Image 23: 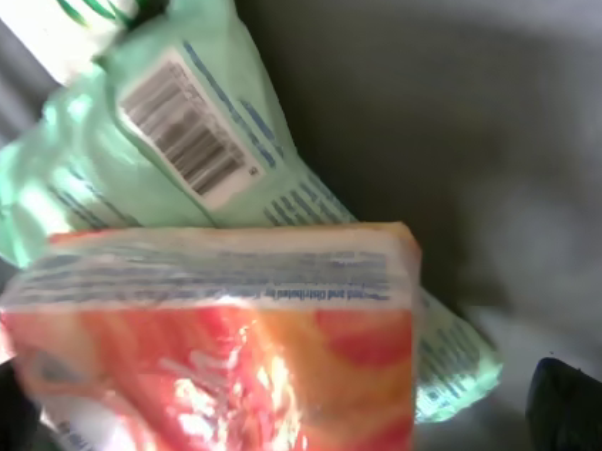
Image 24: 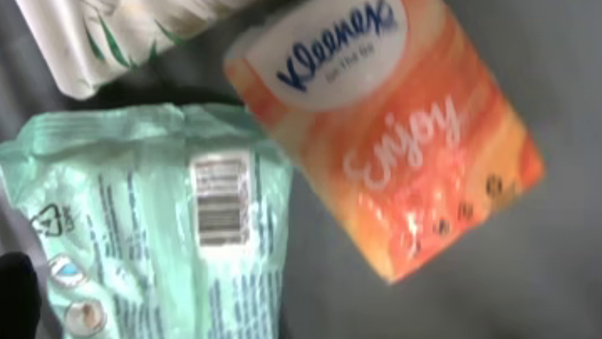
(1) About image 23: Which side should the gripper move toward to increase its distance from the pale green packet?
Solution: Right.
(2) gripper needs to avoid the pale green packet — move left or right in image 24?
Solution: Right.
